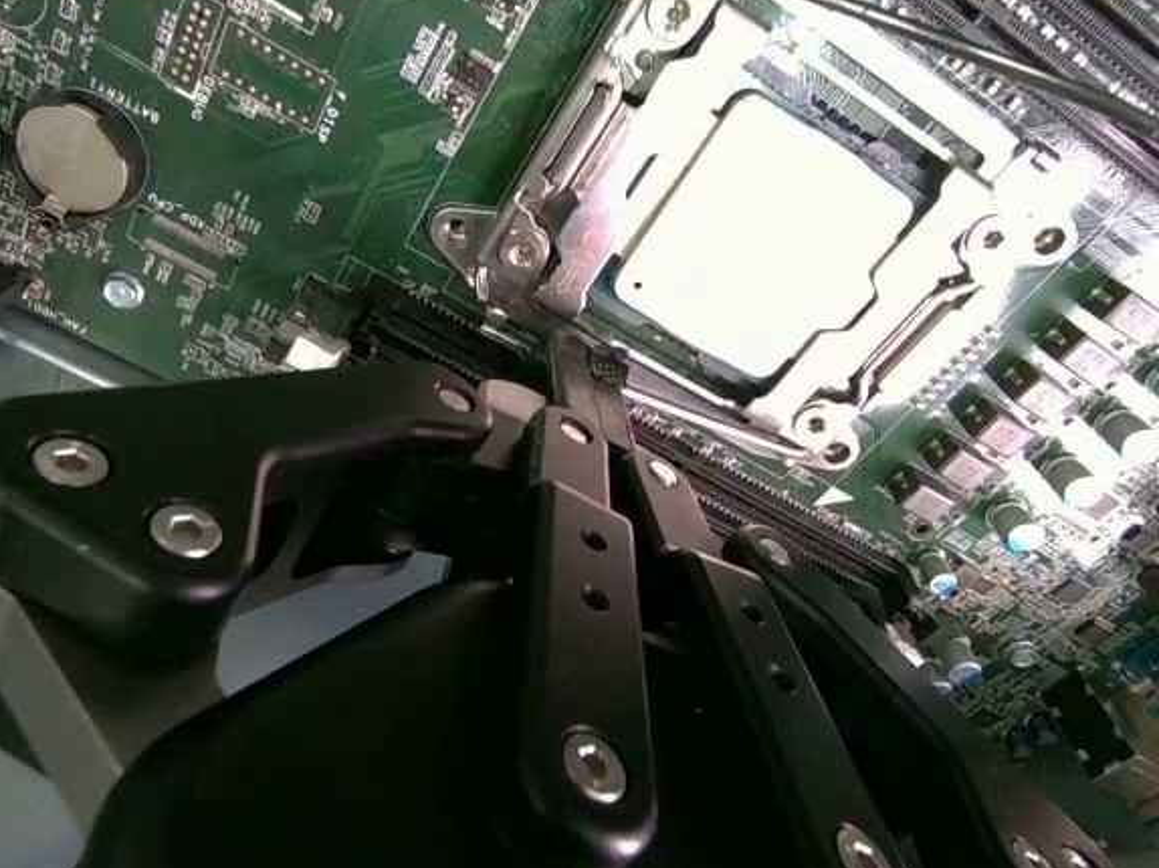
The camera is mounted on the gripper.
| the coin battery est. width (cm) | 2.4 |
| real distance the coin battery at pixel (75, 156) to the green motherboard at pixel (271, 186) (cm) | 3.4 |
| the green motherboard depth (cm) | 14.9 |
| the cpu cover camera range (cm) | 13.9 |
